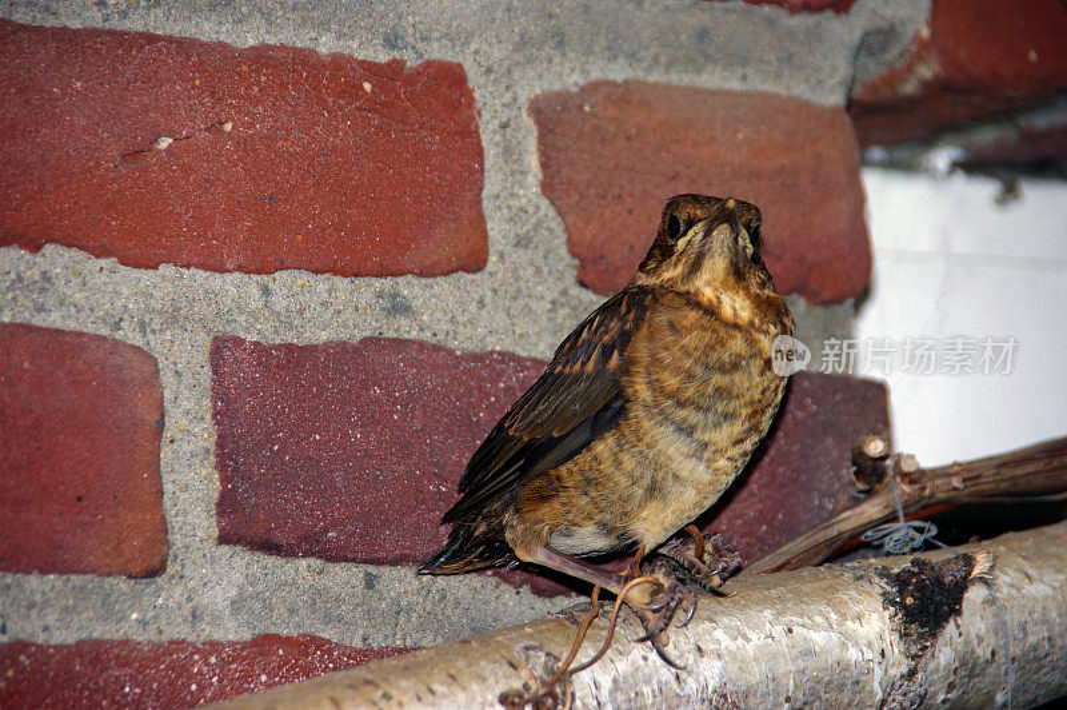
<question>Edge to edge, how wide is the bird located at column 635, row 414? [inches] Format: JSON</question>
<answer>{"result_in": 3}</answer>
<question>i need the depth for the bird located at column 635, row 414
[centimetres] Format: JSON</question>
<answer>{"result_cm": 38}</answer>
